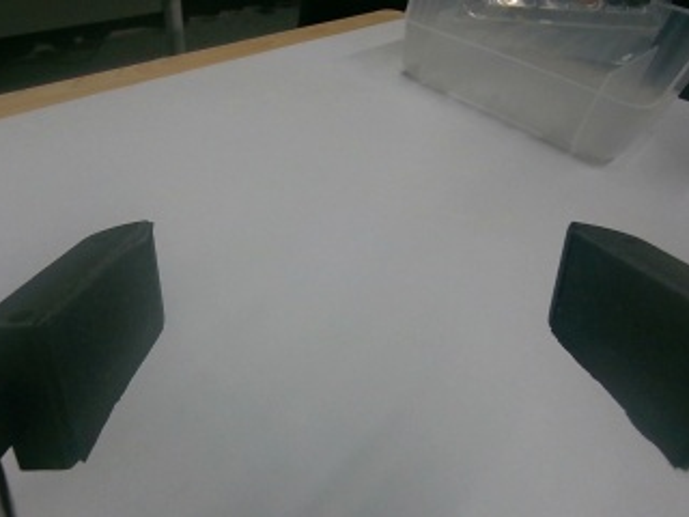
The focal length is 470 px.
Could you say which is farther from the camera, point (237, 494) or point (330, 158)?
point (330, 158)

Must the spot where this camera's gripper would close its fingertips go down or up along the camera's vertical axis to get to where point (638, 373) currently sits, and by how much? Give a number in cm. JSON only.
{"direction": "down", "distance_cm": 2.3}

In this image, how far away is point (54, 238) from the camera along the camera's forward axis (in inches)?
9.41

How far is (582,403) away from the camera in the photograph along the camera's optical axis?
0.21 m

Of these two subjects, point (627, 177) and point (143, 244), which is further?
point (627, 177)

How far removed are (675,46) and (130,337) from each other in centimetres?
50.0

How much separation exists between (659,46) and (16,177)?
20.11 inches

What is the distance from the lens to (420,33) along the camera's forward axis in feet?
1.38

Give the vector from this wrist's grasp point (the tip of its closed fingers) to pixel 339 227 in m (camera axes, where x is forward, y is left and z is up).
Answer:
(0.172, 0.004, 0.014)

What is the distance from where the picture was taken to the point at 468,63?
0.41 metres

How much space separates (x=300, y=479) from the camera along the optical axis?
17.1cm

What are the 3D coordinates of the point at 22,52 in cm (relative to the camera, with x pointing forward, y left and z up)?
(171.1, 121.8, 77.8)

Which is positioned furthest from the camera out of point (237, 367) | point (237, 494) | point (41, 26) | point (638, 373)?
point (41, 26)

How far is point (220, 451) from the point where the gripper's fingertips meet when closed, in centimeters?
11.2

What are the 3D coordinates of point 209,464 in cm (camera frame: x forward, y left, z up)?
(16.9, 5.0, -7.6)

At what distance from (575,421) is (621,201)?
208 mm

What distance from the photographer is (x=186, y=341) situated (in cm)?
20.6

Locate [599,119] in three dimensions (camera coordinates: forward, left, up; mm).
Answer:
(360, -193, 105)

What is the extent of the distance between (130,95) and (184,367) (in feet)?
0.85

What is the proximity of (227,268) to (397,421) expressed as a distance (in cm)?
11.5

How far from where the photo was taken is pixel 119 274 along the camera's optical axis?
0.08 metres

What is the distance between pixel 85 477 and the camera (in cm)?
15.9

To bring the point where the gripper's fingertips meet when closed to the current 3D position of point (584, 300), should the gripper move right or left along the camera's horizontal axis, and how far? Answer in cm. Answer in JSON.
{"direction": "right", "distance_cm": 4.4}

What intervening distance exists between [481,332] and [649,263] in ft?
0.53

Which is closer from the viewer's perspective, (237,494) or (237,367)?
(237,494)

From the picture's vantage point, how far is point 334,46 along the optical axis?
0.50 meters

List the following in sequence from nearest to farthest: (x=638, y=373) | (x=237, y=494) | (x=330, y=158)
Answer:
(x=638, y=373), (x=237, y=494), (x=330, y=158)
